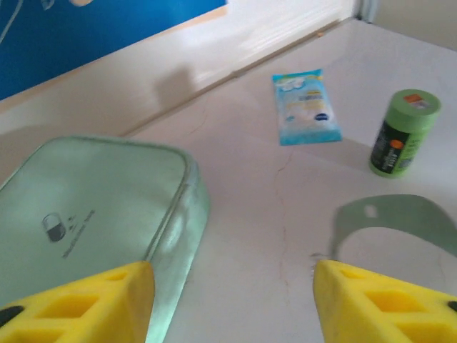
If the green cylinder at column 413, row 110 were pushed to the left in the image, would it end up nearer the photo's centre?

yes

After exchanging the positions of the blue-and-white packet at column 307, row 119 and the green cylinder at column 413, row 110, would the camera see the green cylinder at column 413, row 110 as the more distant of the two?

yes

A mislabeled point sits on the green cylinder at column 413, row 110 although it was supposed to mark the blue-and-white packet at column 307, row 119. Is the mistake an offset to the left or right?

right

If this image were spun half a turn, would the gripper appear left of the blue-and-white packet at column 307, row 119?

no

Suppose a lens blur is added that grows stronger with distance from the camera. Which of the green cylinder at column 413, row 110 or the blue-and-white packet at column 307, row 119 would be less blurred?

the green cylinder

